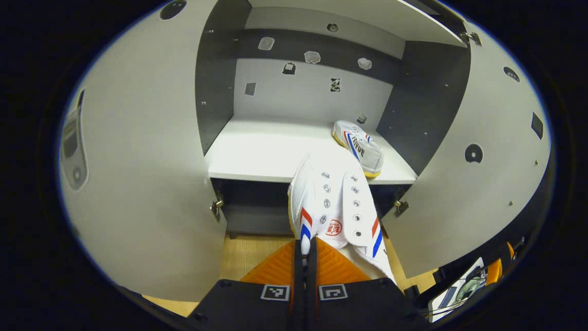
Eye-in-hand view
Say which is nearer to the lens: the surface at 273,279 or the surface at 293,89.
A: the surface at 293,89
B: the surface at 273,279
B: the surface at 273,279
Camera distance of the surface at 387,65?
A: 19.2 cm
B: 42.2 cm
C: 92.6 cm
B: 42.2 cm
The surface at 324,104 — depth?
A: 54.2 cm
B: 96.9 cm
A: 54.2 cm
I'm wondering how far the surface at 387,65 is from the surface at 293,89.
A: 36.9 cm
B: 72.8 cm
C: 143.4 cm
D: 18.7 cm
A: 36.9 cm
Can you estimate how far the surface at 384,83 is from the surface at 284,100?
A: 38.9 cm
B: 18.0 cm
A: 38.9 cm
